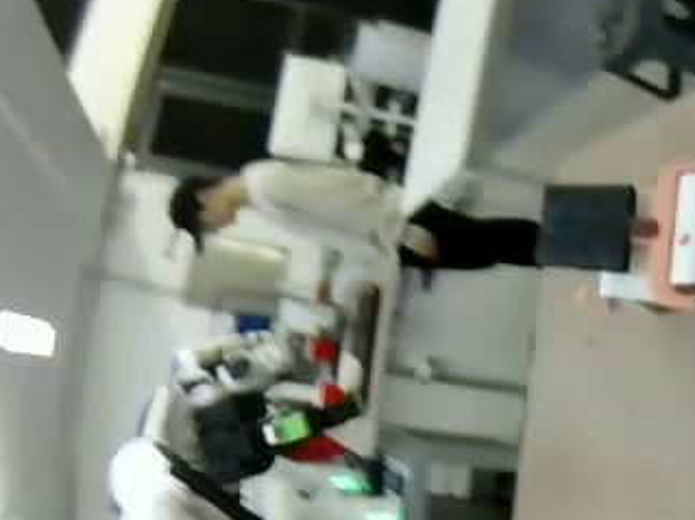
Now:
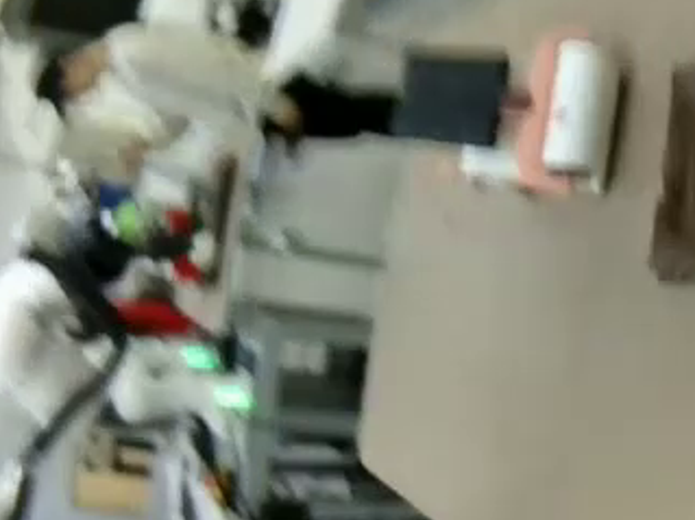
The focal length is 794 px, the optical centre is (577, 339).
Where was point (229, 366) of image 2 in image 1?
[377, 489]
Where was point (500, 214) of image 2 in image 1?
[633, 332]
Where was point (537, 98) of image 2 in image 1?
[662, 226]
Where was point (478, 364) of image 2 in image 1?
[619, 468]
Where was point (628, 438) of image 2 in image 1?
out of view
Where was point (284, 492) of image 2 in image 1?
out of view
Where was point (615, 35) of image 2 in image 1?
out of view
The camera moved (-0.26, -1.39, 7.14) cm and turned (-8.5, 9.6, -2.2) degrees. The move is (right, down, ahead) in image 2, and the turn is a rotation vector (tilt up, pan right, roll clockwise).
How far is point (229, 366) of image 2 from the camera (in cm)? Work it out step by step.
In image 1: (377, 489)
Lens distortion: too large to triangulate
Depth ≈ 237.2 cm
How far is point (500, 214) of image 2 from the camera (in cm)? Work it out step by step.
In image 1: (633, 332)
Lens distortion: small
Without the rotation = (633, 332) rotated by (8.5, -9.6, 2.2) degrees = (502, 212)
Parallax in x = 502 - 500 = 2 px, too small to triangulate
Depth ≈ 77.3 cm
